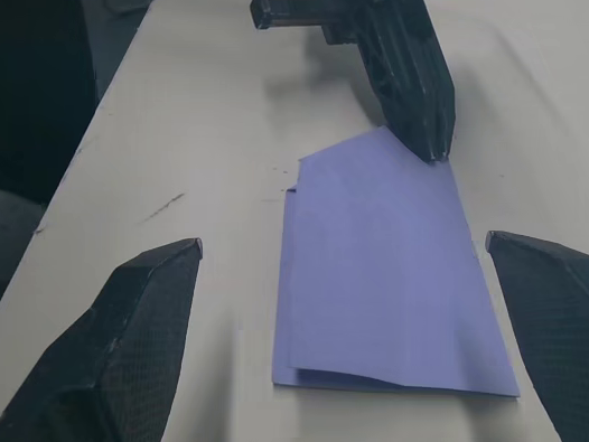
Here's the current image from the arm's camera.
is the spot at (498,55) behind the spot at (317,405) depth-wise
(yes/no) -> yes
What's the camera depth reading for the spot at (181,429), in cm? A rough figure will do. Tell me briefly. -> The depth of the spot at (181,429) is 12 cm.
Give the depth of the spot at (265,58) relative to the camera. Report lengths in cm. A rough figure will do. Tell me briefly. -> From the viewpoint of this photo, the spot at (265,58) is 22 cm away.
